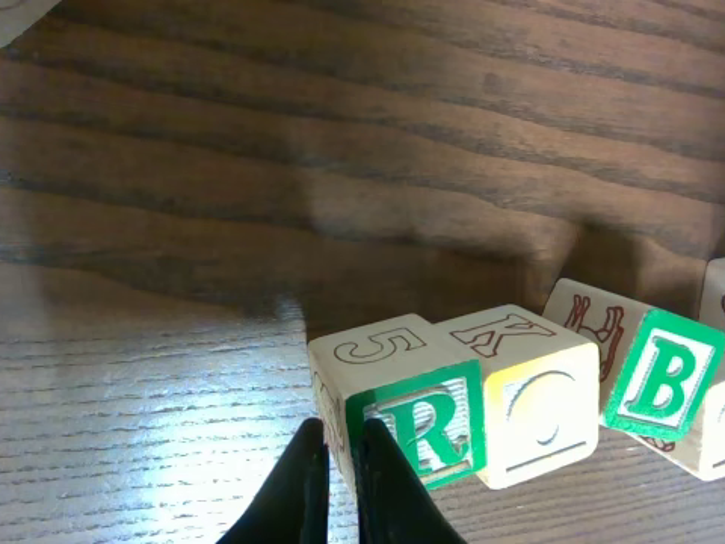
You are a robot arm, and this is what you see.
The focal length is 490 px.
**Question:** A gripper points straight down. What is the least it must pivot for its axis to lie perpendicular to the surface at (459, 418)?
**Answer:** 3 degrees

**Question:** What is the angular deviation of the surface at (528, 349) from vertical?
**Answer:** 4 degrees

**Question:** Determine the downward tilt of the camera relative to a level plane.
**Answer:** 66 degrees

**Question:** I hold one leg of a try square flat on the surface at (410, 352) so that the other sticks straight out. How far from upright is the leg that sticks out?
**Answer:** 90 degrees

